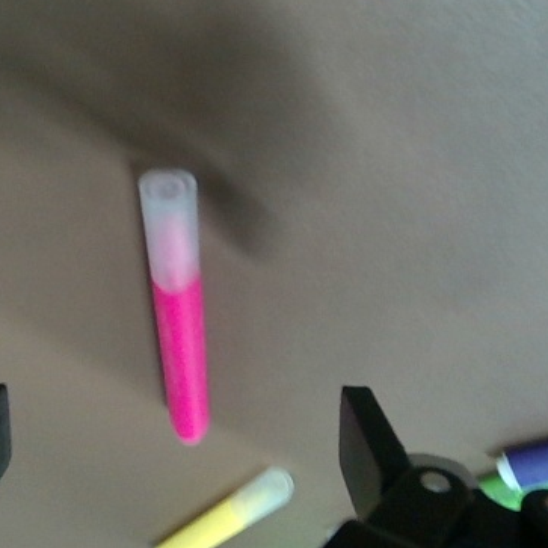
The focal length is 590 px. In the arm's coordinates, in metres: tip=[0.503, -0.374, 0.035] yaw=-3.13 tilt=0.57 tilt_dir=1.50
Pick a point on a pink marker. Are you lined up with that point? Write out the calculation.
Pink marker: pixel (178, 319)
Going straight down, the gripper lands at: (185, 323)
Gap right in the picture: about -0.002 m
Gap up in the picture: about 0.002 m
Picture right, in the arm's axes = (cos(yaw), sin(yaw)) = (cos(-3.13), sin(-3.13)) = (-1.000, -0.012)
Picture up, in the arm's axes = (-sin(yaw), cos(yaw)) = (0.012, -1.000)
Move = gap right * picture right + gap up * picture up = -0.002 * (-1.000, -0.012) + 0.002 * (0.012, -1.000) = (0.002, -0.002) m
Target = tip + move = (0.503, -0.374) + (0.002, -0.002) = (0.505, -0.376) m
Distance to move = sqrt(0.002^2 + (-0.002)^2) = 0.003 m
Lined up (within 0.02 m)? 0.003 < 0.02, so yes
